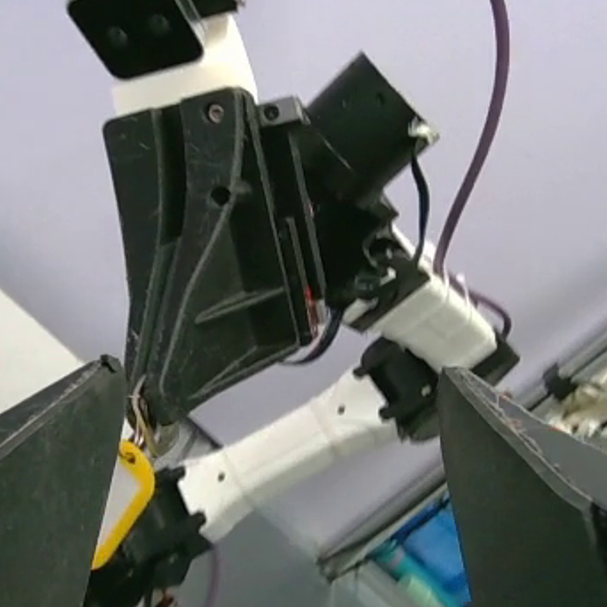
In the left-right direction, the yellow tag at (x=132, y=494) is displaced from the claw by 4.2 centimetres to the left.
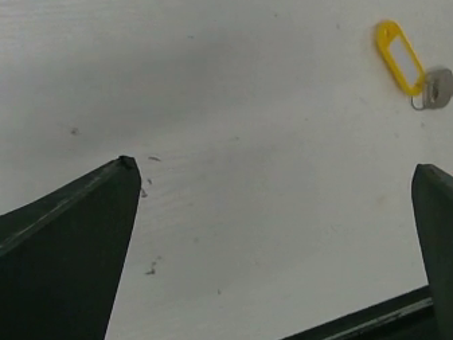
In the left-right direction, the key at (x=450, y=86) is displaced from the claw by 10.2 centimetres to the right.
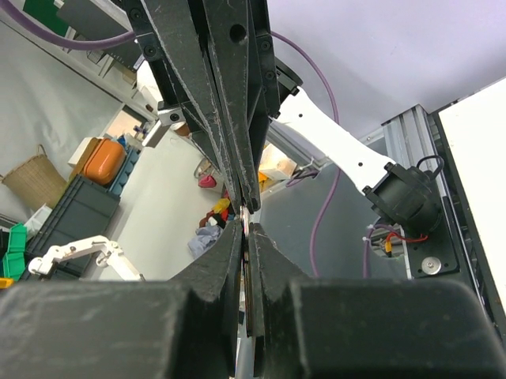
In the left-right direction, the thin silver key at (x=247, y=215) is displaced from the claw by 0.1 centimetres to the right.
